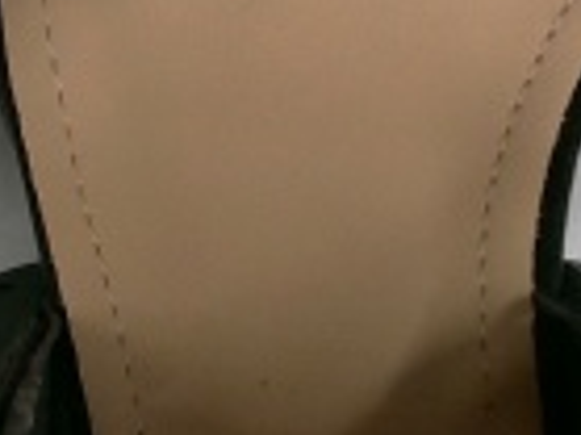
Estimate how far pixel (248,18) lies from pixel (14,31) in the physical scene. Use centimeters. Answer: Estimated: 2.1 cm.
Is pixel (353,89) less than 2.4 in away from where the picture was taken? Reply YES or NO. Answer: NO
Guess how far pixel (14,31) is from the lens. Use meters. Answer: 0.081 m from the camera.
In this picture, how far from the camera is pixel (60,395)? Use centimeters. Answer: The depth is 8.3 cm.
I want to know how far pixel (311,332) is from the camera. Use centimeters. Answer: 8.7 cm from the camera.
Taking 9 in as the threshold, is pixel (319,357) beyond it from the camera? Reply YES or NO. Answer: NO
